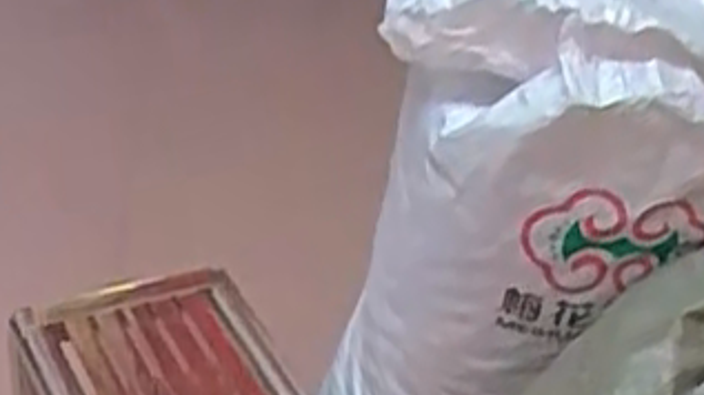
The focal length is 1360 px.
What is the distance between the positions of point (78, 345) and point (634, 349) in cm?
62.9

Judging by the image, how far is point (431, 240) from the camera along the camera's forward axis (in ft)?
2.847

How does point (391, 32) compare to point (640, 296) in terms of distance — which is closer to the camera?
point (640, 296)

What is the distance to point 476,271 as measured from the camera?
846 mm

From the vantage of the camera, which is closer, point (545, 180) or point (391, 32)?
point (545, 180)

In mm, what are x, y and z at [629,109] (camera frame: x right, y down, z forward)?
(154, -49, 750)

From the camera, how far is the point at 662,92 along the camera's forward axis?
2.490 ft

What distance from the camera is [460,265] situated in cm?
85.3

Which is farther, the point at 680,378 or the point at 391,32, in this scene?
the point at 391,32

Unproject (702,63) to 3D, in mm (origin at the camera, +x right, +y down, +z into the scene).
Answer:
(197, -75, 756)

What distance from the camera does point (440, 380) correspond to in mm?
927

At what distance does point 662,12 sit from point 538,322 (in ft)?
0.689

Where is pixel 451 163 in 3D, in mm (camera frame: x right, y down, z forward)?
(61, -21, 829)

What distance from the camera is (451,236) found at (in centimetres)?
85.2

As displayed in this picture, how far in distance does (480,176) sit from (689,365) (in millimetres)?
188

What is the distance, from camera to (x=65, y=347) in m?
1.181

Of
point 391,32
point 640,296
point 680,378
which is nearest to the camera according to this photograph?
point 680,378

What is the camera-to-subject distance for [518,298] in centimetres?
83.5

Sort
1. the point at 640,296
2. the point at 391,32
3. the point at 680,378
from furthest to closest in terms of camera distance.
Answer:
the point at 391,32
the point at 640,296
the point at 680,378

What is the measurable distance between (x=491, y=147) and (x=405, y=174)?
8.5cm

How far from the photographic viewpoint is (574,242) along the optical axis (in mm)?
799

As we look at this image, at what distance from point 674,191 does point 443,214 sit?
0.486ft

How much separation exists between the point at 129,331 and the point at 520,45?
1.749 feet
